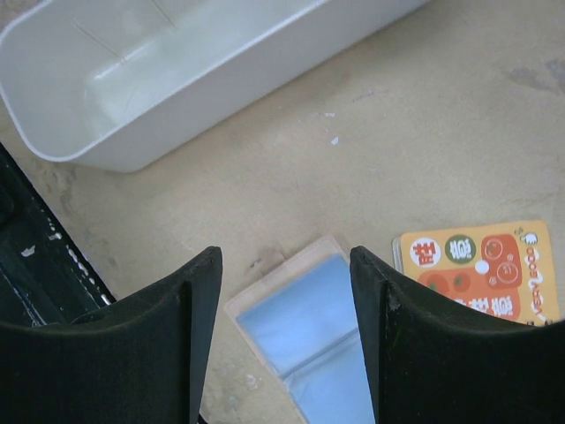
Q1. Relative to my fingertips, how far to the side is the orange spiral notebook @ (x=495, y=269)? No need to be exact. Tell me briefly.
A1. About 152mm to the right, I think.

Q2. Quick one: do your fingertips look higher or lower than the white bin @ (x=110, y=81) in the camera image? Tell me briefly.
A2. The fingertips are lower in the camera image.

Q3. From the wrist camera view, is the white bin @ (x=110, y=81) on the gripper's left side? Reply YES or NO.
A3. YES

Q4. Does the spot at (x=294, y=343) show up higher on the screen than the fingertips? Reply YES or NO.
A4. NO.

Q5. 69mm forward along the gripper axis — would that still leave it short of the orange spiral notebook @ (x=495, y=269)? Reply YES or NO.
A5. NO

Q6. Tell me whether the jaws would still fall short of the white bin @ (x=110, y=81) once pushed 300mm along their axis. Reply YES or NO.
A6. NO

